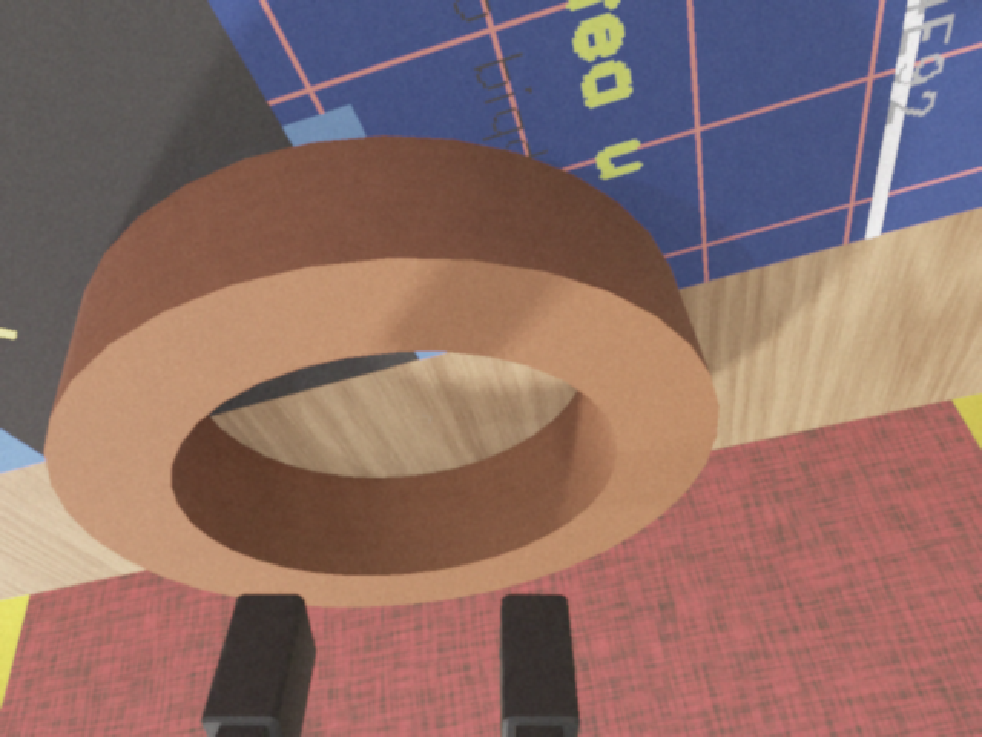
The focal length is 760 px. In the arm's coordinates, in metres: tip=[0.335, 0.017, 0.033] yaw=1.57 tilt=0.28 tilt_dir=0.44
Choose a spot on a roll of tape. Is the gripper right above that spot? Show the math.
Roll of tape: at (361, 286)
Going straight down, the gripper lands at: (391, 363)
Error right in the image ≈ -0.001 m
Error up in the image ≈ 0.046 m
Image right, in the arm's axes = (cos(yaw), sin(yaw)) = (cos(1.57), sin(1.57)) = (0.001, 1.000)
Image up, in the arm's axes = (-sin(yaw), cos(yaw)) = (-1.000, 0.001)
Move = error right × image right + error up × image up = -0.001 × (0.001, 1.000) + 0.046 × (-1.000, 0.001) = (-0.046, -0.001) m
Target = tip + move = (0.335, 0.017) + (-0.046, -0.001) = (0.289, 0.016) m
Distance to move = √((-0.046)² + (-0.001)²) = 0.046 m
Lined up (within 0.02 m)? 0.046 ≥ 0.02, so no
